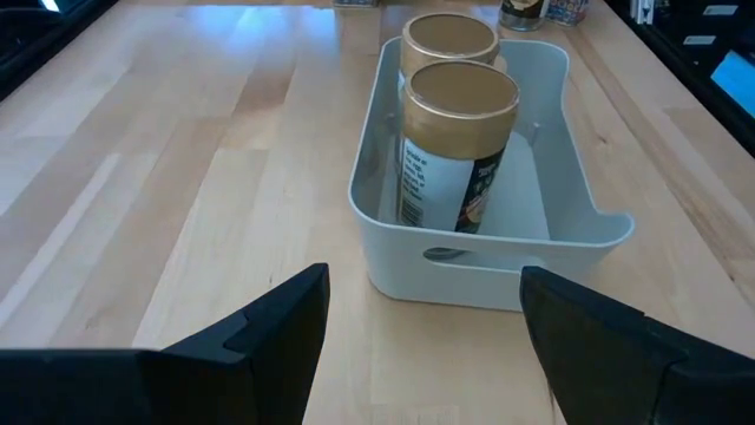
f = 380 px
[request] Before I do anything, I need to know how wide the lid at column 460, row 93 is.
[reply] 5.4 cm.
[request] As seen in the photo, which lies farther from the camera: the lid at column 460, row 93 or the white tray at column 546, row 229?
[reply] The white tray.
[request] Let me check the distance from the white tray at column 546, row 229 to the lid at column 460, row 93.
[reply] 13.6 cm.
